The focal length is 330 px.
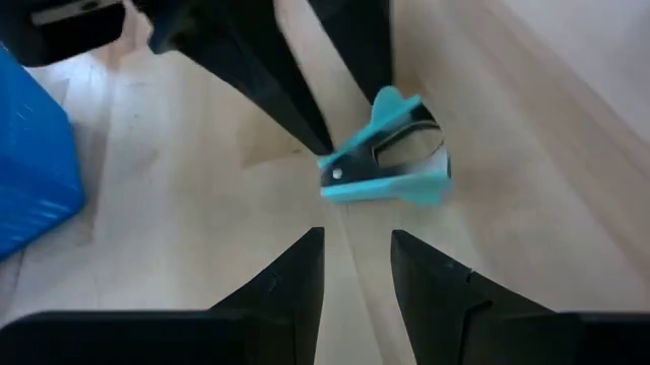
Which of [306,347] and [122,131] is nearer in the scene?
[306,347]

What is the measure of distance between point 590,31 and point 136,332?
0.755 ft

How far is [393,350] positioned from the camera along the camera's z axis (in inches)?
4.79

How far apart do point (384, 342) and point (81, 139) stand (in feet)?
0.76

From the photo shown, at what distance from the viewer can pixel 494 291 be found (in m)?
0.07

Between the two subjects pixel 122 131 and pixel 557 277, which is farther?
pixel 122 131

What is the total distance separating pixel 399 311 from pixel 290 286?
0.08 metres

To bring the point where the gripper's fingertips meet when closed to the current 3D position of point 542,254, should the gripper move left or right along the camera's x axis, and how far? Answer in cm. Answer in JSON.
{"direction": "right", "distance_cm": 7.3}

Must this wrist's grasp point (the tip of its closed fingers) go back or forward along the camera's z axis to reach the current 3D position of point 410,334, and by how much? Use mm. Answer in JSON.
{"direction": "back", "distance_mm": 22}

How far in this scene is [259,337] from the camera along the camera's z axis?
42mm

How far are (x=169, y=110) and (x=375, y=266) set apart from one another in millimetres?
168

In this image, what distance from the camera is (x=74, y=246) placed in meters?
0.18

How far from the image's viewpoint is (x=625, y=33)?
165 millimetres

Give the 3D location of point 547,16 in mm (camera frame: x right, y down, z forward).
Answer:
(123, -94, 182)

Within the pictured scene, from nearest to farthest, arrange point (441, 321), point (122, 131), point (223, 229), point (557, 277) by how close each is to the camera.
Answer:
point (441, 321) → point (557, 277) → point (223, 229) → point (122, 131)

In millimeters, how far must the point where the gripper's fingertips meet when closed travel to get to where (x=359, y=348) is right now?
46

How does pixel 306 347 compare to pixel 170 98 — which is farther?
pixel 170 98

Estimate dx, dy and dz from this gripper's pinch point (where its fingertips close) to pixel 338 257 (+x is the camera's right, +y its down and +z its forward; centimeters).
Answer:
(-0.5, 1.2, 3.4)

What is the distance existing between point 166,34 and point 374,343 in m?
0.13

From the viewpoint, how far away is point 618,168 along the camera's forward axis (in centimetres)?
13.5

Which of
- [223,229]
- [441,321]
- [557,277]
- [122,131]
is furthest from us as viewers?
[122,131]

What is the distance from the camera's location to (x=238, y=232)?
15.9 cm

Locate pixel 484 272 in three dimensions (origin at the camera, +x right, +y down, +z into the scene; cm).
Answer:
(6.2, 3.4, 12.8)

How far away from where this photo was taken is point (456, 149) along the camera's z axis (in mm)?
156

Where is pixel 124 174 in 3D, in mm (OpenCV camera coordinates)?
(-122, -6, 195)

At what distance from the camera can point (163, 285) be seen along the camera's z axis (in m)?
0.15

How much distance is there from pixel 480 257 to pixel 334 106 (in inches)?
4.12
